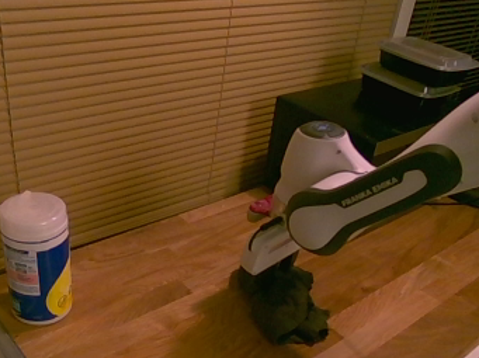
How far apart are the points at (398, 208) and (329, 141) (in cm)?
17.3
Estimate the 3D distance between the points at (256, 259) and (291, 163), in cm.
16.9
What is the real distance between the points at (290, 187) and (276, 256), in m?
0.13
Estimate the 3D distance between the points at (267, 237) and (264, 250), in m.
0.02
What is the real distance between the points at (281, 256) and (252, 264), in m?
0.07
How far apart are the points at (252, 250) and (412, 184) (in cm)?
31.8
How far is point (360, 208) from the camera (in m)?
0.72
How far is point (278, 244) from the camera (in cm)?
94.5
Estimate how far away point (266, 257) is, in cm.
93.5
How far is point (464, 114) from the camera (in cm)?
64.0
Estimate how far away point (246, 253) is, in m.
0.94
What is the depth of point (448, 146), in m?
0.64
